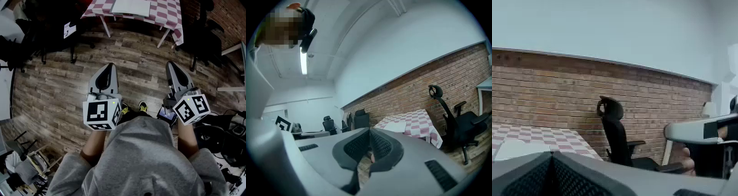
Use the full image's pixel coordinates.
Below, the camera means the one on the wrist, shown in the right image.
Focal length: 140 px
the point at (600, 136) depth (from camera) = 1.4m.
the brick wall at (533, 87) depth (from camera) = 1.0m.
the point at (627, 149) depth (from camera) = 1.0m.
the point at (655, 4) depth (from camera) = 1.6m.
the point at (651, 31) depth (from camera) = 1.5m.
